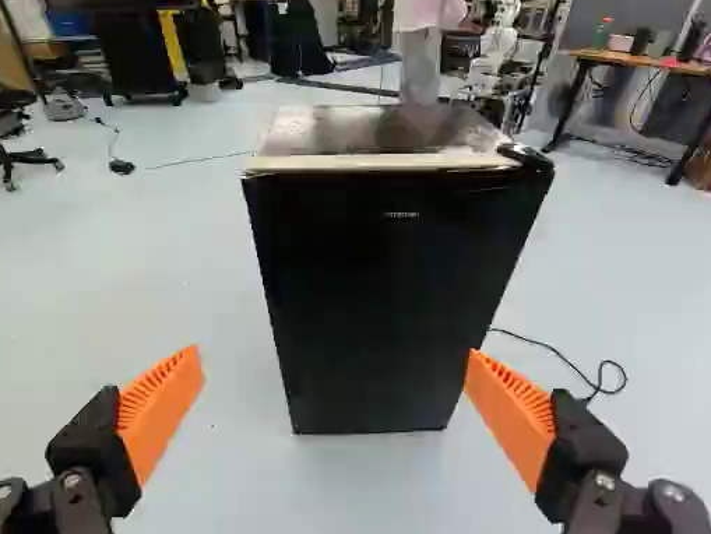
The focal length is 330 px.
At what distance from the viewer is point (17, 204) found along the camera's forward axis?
6.729ft

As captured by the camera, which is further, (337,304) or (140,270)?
(140,270)

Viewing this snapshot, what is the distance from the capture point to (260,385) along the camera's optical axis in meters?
1.09

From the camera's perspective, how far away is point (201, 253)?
5.515 ft

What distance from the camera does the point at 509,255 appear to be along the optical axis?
1.967 ft

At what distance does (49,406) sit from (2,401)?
0.17 meters

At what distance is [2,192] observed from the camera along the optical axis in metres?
2.21

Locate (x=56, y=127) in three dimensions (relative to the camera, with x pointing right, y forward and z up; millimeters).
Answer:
(-3187, 3405, 1483)

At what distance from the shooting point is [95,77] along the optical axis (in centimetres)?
450.9

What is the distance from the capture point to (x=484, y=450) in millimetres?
963

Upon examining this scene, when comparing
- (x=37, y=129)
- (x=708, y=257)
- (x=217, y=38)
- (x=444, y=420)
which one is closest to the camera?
(x=444, y=420)

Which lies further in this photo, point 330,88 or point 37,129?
point 330,88

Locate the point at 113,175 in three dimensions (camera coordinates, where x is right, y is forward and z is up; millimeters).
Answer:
(-1818, 2434, 686)

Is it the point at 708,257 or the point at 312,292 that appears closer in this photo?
the point at 312,292

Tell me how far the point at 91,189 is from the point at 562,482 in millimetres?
2945

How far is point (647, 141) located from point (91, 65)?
22.132ft

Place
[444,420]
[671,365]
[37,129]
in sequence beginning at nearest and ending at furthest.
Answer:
[444,420]
[671,365]
[37,129]

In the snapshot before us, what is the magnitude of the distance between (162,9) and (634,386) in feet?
14.88

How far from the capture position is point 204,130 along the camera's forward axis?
335.9 cm

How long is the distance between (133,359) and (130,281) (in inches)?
19.42

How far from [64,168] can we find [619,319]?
3.73 metres

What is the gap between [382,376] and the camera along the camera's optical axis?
2.652 feet

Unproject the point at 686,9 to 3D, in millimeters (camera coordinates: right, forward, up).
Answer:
(2236, 2327, 1742)
